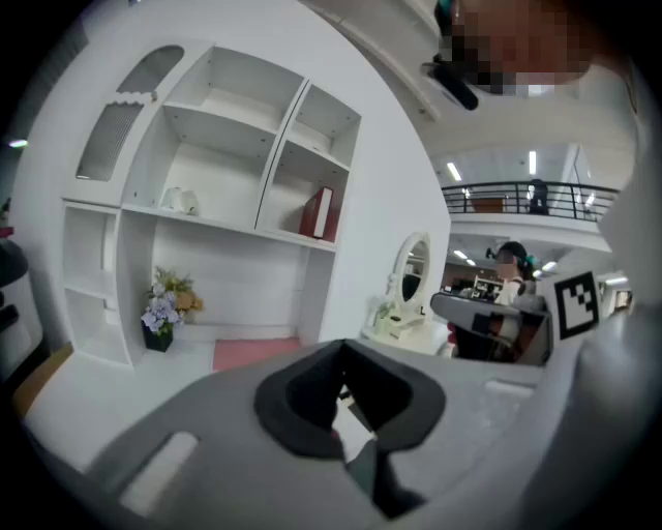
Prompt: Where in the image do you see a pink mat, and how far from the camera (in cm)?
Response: [253, 352], 57.6 centimetres

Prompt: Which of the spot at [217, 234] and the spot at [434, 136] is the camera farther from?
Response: I'd go with the spot at [434, 136].

